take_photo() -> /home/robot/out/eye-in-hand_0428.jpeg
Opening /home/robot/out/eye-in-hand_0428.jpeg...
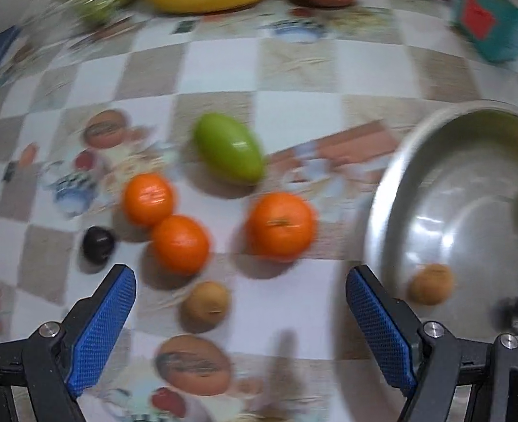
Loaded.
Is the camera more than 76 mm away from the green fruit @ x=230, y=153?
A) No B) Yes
B
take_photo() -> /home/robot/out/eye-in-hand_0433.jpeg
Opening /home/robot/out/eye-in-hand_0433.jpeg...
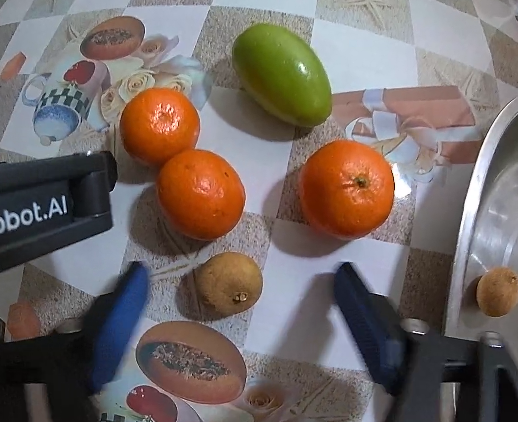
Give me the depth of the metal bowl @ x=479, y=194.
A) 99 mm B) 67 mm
A
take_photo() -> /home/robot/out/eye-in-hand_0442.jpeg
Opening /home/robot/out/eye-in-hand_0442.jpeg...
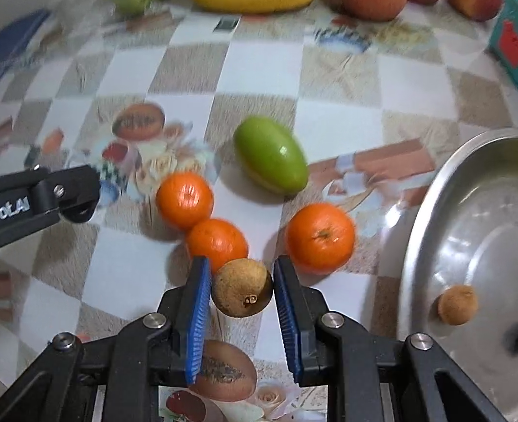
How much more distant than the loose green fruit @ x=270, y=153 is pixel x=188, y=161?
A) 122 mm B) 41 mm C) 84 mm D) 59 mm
B
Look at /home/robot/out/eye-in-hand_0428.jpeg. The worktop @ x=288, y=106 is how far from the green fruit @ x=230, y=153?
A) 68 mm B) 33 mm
A
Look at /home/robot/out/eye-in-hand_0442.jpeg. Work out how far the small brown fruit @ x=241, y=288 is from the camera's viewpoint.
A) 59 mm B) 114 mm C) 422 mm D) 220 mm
B
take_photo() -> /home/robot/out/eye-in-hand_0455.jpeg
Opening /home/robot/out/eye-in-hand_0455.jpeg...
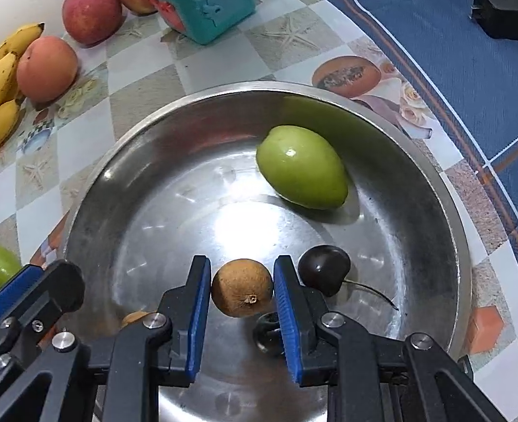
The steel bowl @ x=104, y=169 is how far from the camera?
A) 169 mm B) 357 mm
A
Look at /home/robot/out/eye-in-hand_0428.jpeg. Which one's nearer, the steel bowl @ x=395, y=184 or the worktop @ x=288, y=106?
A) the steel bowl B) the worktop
A
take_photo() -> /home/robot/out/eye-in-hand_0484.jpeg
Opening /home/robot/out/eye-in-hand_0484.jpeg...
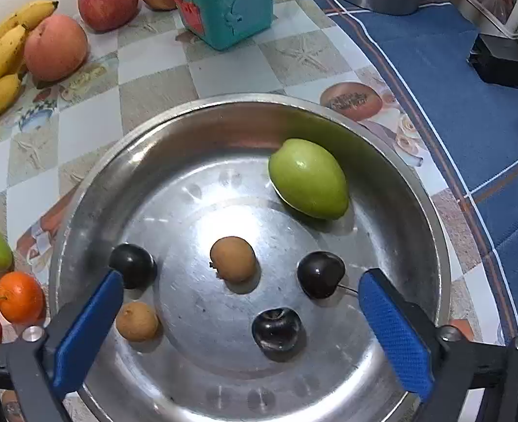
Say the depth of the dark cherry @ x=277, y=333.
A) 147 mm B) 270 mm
A
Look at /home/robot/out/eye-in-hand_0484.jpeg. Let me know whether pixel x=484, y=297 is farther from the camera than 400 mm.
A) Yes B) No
B
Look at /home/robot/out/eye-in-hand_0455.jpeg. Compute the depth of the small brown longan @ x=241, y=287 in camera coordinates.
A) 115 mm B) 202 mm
A
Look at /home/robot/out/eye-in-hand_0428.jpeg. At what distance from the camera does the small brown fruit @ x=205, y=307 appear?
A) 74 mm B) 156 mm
B
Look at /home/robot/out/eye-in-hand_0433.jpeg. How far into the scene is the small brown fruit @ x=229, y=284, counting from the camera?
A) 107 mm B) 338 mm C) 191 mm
A
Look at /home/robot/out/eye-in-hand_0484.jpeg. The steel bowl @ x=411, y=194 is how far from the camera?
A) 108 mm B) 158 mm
B
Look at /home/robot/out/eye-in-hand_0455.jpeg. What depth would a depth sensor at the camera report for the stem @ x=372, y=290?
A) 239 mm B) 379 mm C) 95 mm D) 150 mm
D
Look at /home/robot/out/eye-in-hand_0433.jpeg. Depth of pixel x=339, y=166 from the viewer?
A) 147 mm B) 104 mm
B
